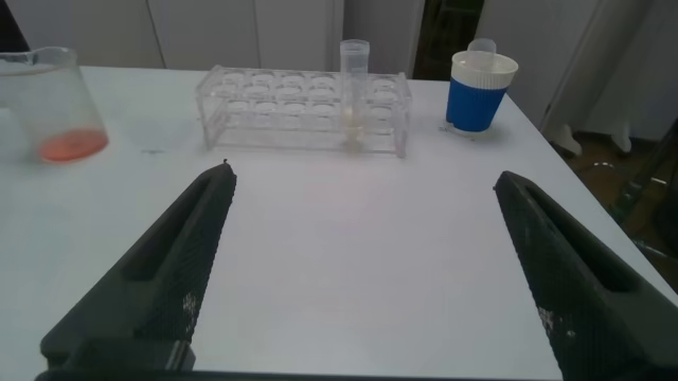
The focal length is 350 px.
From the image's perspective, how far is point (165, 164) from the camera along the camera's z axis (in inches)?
15.40

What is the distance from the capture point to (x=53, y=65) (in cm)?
36.6

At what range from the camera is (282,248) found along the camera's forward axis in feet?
0.990

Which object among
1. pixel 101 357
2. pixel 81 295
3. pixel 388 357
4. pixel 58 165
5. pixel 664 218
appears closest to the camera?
pixel 101 357

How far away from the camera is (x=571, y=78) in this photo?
4.766 feet

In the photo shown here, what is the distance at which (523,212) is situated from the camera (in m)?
0.103

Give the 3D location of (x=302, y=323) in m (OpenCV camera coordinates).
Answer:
(-0.025, 0.093, 0.248)

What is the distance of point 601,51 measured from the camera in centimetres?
145.6

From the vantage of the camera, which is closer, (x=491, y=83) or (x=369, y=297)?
(x=369, y=297)

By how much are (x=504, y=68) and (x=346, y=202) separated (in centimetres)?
26.6

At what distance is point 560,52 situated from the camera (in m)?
1.391

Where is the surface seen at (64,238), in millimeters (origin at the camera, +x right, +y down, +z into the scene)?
(-242, 39, 302)

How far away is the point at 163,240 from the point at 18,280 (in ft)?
0.913

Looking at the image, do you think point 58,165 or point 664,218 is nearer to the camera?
point 58,165

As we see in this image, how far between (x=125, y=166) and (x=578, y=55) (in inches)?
64.92

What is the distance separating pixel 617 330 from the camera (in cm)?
6.6

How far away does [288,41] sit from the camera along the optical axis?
1.185 metres

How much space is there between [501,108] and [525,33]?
115.2 cm

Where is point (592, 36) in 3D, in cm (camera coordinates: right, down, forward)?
(100.8, -62.2, 133.7)

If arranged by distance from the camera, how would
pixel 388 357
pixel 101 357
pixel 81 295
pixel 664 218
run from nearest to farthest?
pixel 101 357 < pixel 388 357 < pixel 81 295 < pixel 664 218

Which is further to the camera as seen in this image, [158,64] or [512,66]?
[158,64]

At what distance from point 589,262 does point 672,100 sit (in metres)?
2.281

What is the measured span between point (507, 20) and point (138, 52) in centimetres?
148.8
